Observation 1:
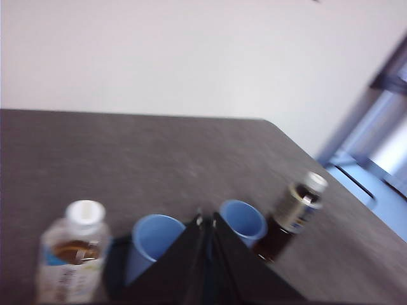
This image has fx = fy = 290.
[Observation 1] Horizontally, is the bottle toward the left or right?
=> Right.
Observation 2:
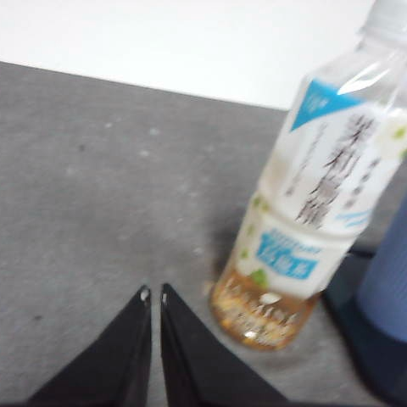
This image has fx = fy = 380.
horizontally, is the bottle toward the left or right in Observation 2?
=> Right.
